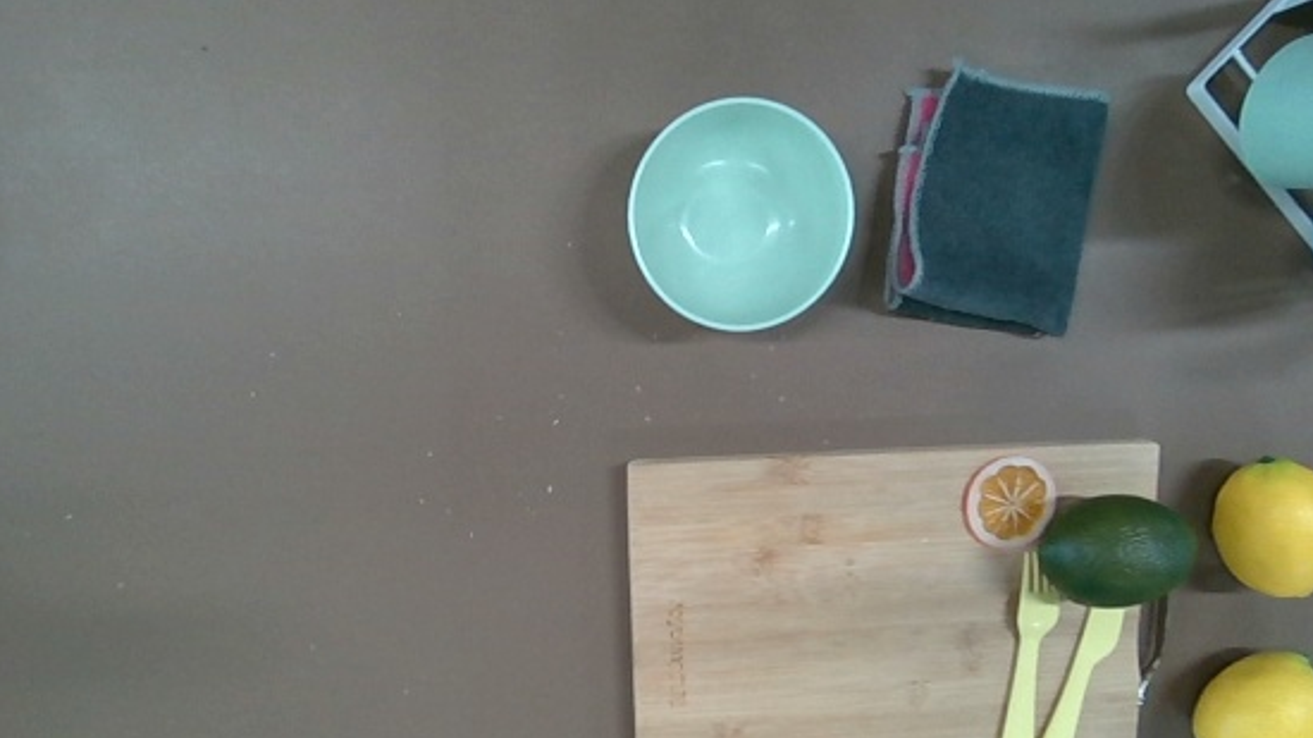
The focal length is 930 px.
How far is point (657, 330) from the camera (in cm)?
54.5
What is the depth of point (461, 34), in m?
0.508
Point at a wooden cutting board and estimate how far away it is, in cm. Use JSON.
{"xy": [824, 615], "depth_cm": 56.9}
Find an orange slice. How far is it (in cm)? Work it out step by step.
Pixel: (1011, 495)
Opposite edges: (1009, 457), (1009, 548)
Size in the image = 548 - 457 = 91 px
True size: about 5.6 cm
Depth = focal length * true size / size in the image = 930 * 5.6 / 91 = 57.2 cm
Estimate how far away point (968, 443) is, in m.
0.568
